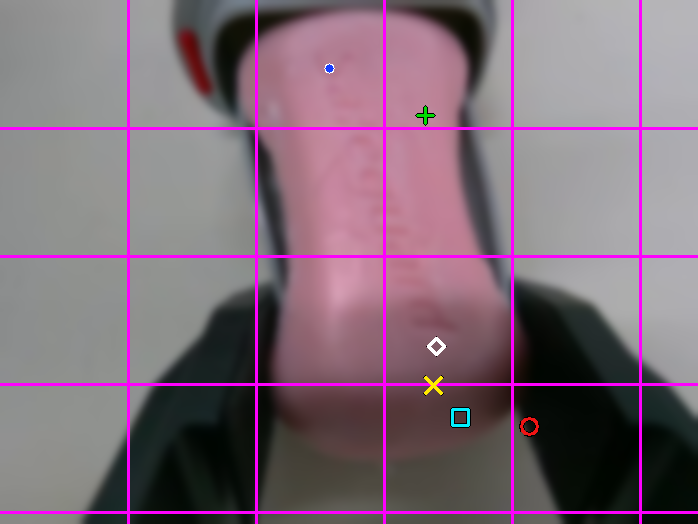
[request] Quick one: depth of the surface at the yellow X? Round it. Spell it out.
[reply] three inches
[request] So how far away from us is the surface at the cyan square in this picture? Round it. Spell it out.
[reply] three inches
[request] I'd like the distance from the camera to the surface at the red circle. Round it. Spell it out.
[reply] three inches
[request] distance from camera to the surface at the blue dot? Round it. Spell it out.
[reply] three inches
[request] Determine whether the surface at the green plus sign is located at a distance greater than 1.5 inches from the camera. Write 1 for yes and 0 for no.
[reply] 1
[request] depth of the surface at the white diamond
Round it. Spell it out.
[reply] three inches
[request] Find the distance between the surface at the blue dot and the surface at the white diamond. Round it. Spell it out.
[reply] two inches
